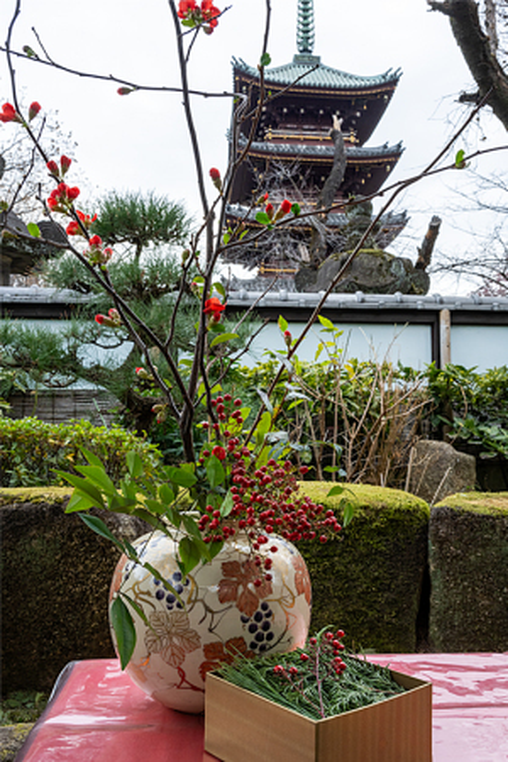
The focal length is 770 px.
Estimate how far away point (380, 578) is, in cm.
232.8
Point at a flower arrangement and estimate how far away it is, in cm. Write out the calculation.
Position in the image: (314, 678)
Edges: (217, 671), (403, 688)
Size in pixels = sqrt((403 - 217)^2 + (688 - 671)^2) = 187 px
Actual size: about 24.9 cm
Distance = focal length * actual size / size in pixels = 770 * 24.9 / 187 = 102.5 cm
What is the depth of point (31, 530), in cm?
219.4
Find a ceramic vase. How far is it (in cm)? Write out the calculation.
Position in the image: (210, 613)
Edges: (114, 642), (309, 576)
Size in pixels = sqrt((309 - 114)^2 + (642 - 576)^2) = 206 px
Actual size: about 29.0 cm
Distance = focal length * actual size / size in pixels = 770 * 29.0 / 206 = 108.4 cm
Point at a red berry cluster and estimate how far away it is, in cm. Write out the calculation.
Position in the image: (258, 491)
Edges: (212, 400), (292, 541)
Size in pixels = sqrt((292 - 212)^2 + (541 - 400)^2) = 162 px
Actual size: about 22.8 cm
Distance = focal length * actual size / size in pixels = 770 * 22.8 / 162 = 108.4 cm
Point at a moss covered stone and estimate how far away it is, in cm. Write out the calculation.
Position in the image: (371, 568)
Edges: (369, 647), (371, 486)
Size in pixels = sqrt((371 - 369)^2 + (647 - 486)^2) = 161 px
Actual size: about 48.6 cm
Distance = focal length * actual size / size in pixels = 770 * 48.6 / 161 = 232.4 cm
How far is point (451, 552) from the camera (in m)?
2.27
